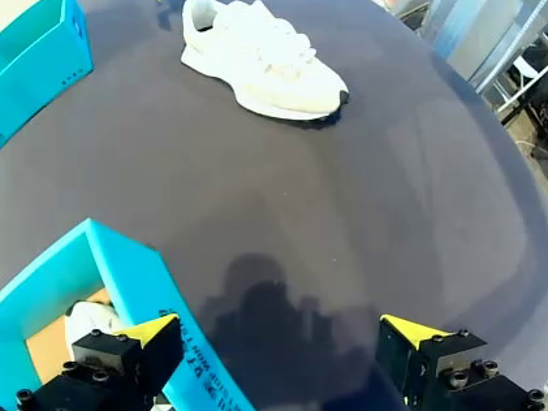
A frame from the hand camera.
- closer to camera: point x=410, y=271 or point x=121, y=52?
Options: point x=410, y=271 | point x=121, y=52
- point x=410, y=271
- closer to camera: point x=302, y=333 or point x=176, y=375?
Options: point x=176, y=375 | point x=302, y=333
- point x=176, y=375
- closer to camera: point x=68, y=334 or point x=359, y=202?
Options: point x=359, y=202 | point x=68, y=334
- point x=68, y=334
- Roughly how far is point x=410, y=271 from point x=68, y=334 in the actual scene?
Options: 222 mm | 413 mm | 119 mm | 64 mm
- 413 mm
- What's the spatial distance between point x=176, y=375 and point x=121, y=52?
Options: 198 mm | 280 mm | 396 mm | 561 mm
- 561 mm
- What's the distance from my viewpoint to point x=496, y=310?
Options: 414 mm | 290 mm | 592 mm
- 290 mm
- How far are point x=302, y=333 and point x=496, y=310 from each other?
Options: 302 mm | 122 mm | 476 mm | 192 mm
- 302 mm
